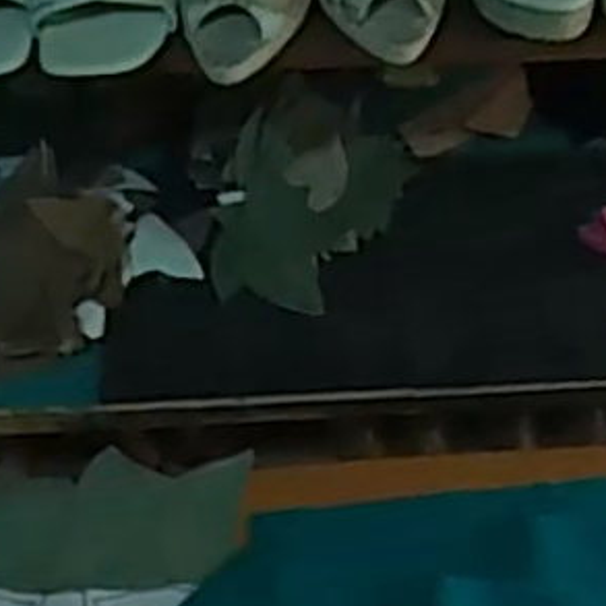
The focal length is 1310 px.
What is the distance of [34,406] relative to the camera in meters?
1.054

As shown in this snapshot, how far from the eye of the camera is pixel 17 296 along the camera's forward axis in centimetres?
107.7

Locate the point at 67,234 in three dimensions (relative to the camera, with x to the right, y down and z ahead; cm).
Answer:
(-19.0, -5.5, 108.5)

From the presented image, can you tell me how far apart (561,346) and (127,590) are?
0.417 m

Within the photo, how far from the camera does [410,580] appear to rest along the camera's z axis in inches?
32.04

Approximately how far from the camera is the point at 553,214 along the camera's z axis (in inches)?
43.89

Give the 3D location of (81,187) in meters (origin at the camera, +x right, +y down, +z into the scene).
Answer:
(-0.187, -0.098, 1.142)

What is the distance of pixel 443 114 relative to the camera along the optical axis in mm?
1238

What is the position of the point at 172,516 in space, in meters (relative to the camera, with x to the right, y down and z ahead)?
(-0.086, 0.142, 0.872)

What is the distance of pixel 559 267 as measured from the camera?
3.549ft

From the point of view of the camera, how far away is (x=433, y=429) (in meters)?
1.215

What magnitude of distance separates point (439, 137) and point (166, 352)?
1.123 ft

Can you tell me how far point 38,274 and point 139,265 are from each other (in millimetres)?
82

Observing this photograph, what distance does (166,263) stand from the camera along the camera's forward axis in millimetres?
1110

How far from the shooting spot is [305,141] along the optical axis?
44.86 inches
